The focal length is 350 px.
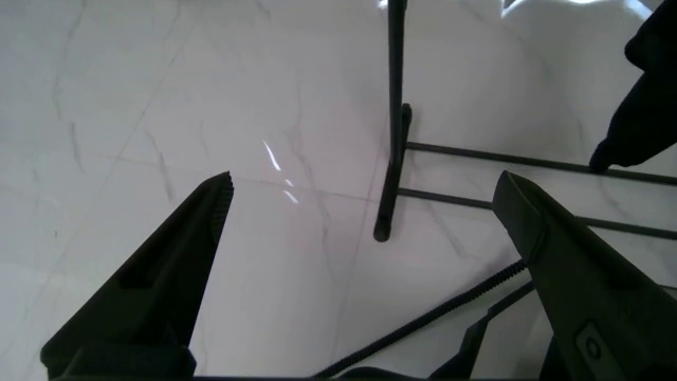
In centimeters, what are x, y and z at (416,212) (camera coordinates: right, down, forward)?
(20.6, 4.9, 87.4)

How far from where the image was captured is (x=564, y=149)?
35.12 inches

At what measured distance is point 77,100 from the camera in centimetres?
117.8

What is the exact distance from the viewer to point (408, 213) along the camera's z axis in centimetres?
87.6

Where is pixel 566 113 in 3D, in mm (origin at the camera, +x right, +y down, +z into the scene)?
(635, -217, 934)

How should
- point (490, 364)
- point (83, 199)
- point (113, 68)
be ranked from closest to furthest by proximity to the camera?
point (490, 364)
point (83, 199)
point (113, 68)

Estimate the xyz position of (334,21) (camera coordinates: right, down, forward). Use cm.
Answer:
(-0.1, -59.7, 119.4)

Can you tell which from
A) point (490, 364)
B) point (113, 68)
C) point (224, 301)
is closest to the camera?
point (490, 364)

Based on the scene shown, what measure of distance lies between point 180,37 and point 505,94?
1.13m

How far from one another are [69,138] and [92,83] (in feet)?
0.76

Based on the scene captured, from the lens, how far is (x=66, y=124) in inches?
44.72

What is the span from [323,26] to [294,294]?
2.955 ft

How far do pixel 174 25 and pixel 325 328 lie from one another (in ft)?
4.00

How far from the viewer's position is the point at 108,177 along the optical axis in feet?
3.37

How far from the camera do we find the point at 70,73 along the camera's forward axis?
1.24 meters

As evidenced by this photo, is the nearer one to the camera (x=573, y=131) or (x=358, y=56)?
(x=573, y=131)

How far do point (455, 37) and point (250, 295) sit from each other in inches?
38.93

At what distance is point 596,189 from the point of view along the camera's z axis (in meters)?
0.84

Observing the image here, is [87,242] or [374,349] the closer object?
[374,349]

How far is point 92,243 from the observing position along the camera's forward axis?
3.085ft

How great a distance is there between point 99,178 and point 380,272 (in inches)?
34.45

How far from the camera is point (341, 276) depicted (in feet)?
2.73
